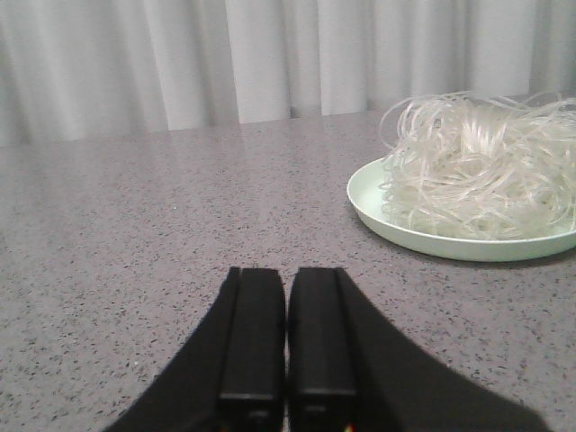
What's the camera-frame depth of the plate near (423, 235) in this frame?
Approximately 10.9 inches.
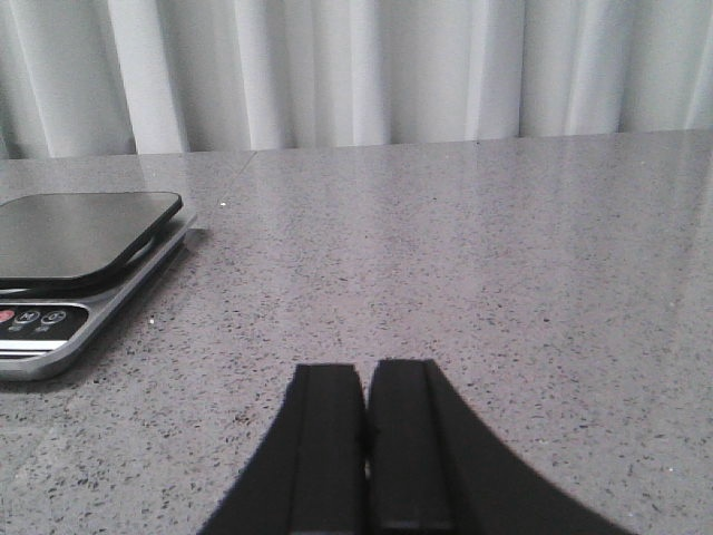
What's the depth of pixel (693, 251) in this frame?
Approximately 15.0 inches.
